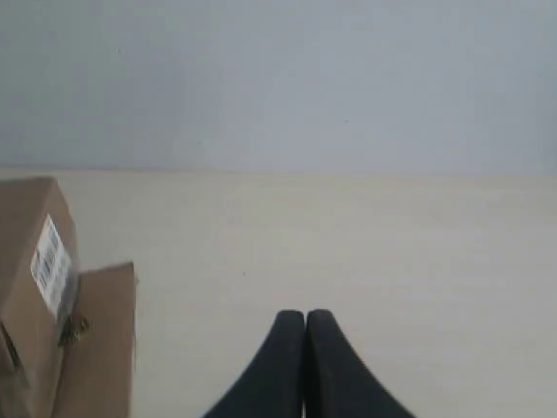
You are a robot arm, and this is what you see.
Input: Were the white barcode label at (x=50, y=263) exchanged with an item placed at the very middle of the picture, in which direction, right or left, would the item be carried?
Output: left
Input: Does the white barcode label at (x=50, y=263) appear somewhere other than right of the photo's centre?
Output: yes
